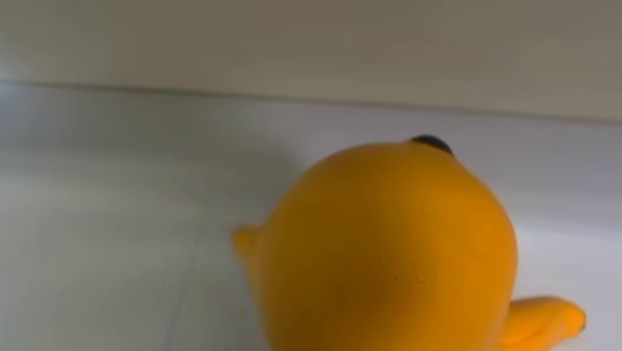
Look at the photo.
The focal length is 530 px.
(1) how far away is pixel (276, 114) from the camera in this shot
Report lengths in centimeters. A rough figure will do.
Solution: Roughly 27 cm from the viewpoint.
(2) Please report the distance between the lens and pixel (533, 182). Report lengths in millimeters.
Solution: 229 mm from the camera.
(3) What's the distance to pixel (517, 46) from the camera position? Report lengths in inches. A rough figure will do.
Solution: Around 9 in.
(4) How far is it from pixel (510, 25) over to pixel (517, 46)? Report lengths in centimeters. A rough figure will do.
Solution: Around 1 cm.
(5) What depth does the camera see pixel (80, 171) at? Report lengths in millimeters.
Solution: Depth: 264 mm.
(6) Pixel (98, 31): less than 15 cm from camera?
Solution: No
